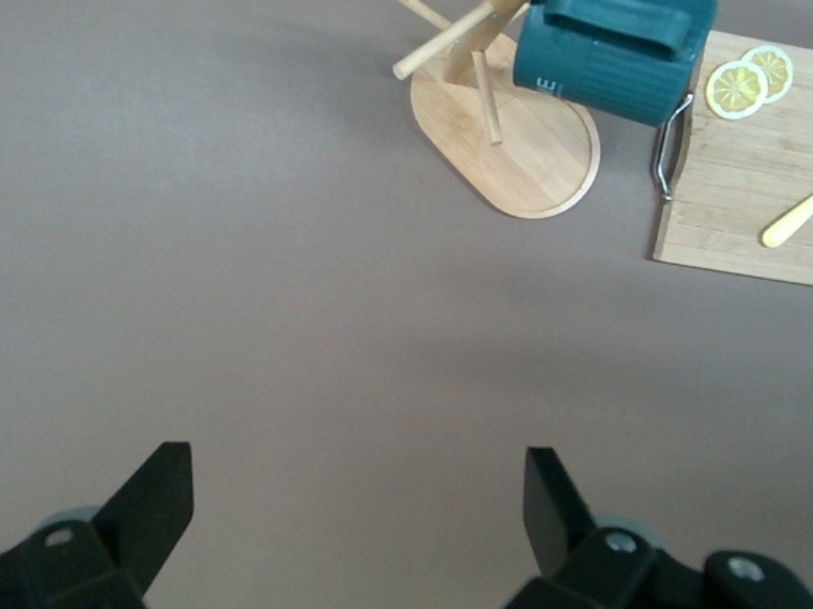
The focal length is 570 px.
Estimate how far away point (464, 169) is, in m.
0.58
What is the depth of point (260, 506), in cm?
62.6
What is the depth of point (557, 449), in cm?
63.2
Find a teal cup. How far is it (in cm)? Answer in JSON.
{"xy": [612, 41], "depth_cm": 31.2}
